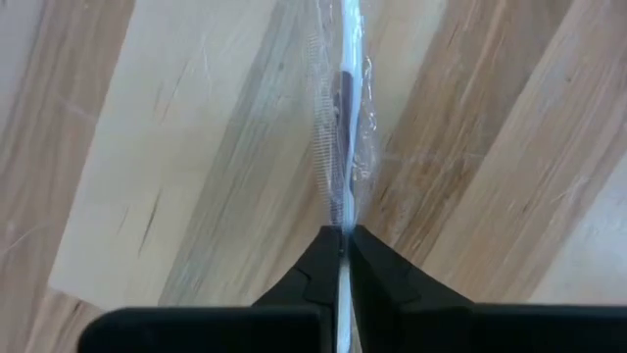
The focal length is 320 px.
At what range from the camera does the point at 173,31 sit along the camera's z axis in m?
0.099

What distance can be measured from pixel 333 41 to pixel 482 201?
0.074m

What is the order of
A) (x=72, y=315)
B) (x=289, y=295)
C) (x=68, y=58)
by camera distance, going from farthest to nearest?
1. (x=72, y=315)
2. (x=68, y=58)
3. (x=289, y=295)

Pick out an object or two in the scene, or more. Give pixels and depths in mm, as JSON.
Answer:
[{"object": "wrapped toothbrush", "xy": [345, 168], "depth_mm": 107}]

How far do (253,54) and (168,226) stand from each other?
0.220 feet

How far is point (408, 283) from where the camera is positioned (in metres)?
0.066

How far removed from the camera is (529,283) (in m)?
0.116

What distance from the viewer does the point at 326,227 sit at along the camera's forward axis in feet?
0.340

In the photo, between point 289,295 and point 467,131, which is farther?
point 467,131

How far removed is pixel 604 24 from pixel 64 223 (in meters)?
0.192

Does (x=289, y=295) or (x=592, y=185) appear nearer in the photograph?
(x=289, y=295)

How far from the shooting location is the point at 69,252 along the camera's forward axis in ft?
0.383

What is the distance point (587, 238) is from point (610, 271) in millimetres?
16

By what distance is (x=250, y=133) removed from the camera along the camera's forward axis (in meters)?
0.106

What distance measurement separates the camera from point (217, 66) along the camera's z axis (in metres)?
0.101

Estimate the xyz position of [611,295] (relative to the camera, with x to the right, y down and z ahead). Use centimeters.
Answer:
(11.0, 4.3, 11.7)

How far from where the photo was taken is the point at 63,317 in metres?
0.123

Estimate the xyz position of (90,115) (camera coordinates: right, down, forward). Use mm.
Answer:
(-76, -22, 106)
